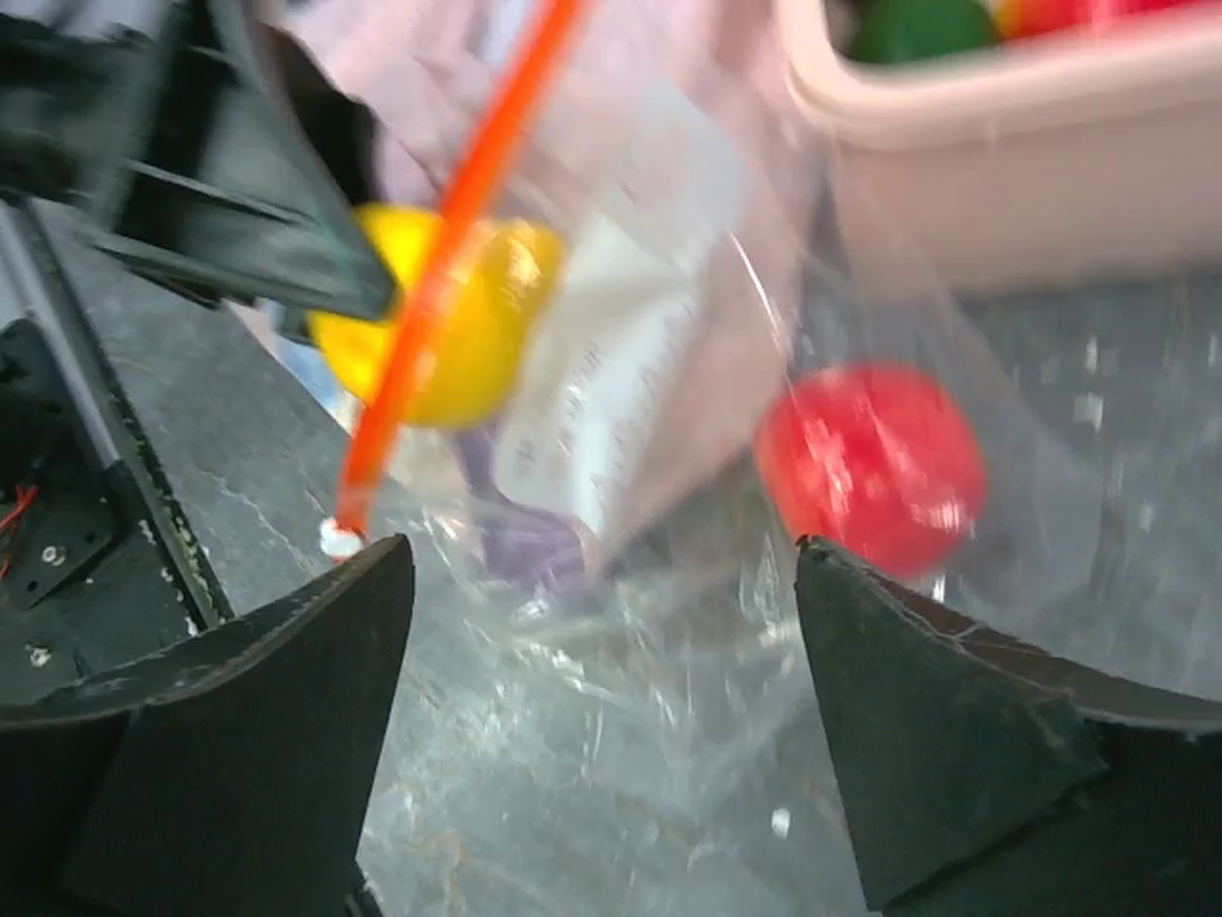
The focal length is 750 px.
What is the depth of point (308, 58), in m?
0.269
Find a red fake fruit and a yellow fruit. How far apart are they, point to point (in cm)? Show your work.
Red fake fruit: pixel (867, 453), depth ≈ 24.8 cm
Yellow fruit: pixel (506, 285), depth ≈ 23.2 cm
Difference in the image plane ≈ 12.9 cm
Depth difference = 24.8 - 23.2 = 1.6 cm
Total distance = √(difference in the image plane² + depth difference²) = √(12.9² + 1.6²) = 13.0 cm
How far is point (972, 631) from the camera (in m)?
0.095
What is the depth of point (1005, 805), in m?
0.070
